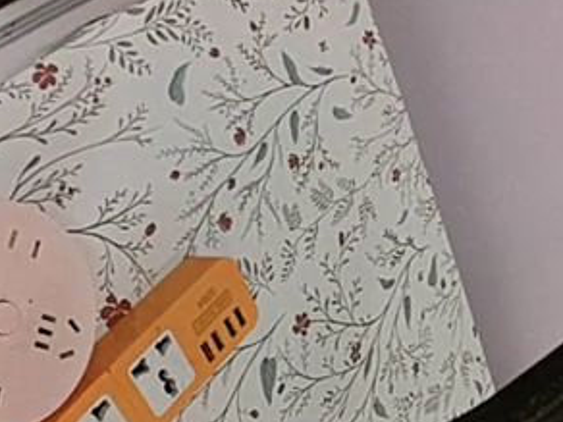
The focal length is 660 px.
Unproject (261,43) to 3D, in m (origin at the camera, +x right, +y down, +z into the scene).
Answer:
(-0.016, -0.115, 0.446)

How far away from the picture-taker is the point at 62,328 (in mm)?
288

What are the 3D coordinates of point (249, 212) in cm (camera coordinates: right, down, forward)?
(-2.1, 0.1, 43.1)

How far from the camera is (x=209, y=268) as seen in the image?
0.360 meters

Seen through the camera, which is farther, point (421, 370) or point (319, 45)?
point (421, 370)

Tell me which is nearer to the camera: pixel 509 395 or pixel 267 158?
pixel 509 395

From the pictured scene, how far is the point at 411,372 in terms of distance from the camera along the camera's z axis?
0.591m

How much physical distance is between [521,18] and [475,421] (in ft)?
1.726

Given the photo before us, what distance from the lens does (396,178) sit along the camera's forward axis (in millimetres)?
578

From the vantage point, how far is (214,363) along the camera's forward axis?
1.174 ft

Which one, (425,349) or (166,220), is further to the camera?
(425,349)

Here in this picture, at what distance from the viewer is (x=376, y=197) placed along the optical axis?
1.810 ft

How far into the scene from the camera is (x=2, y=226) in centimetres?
26.8

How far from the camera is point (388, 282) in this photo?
565mm

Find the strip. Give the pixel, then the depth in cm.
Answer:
[139, 380], 31.8 cm

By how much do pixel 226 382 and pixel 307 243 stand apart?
0.124 m

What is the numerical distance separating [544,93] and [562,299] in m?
0.252

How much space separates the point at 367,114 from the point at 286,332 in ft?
0.659
